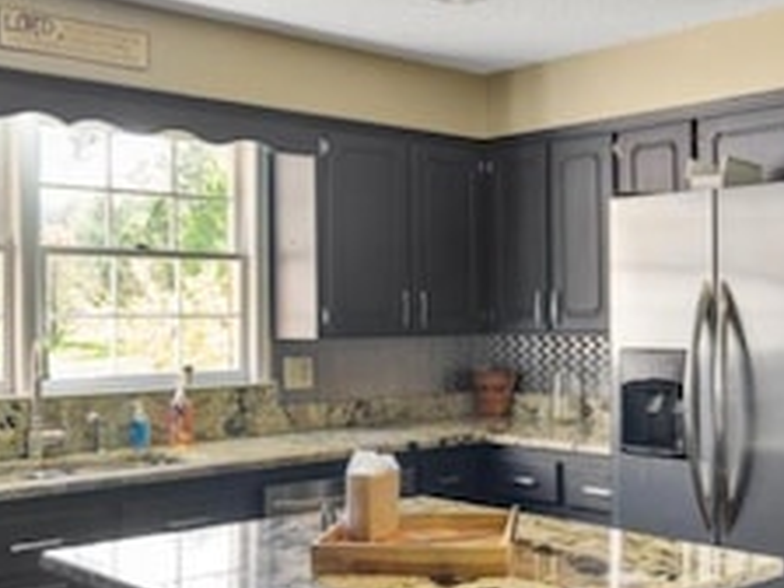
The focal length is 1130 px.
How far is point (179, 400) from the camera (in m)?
4.117
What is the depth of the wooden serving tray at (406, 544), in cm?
203.9
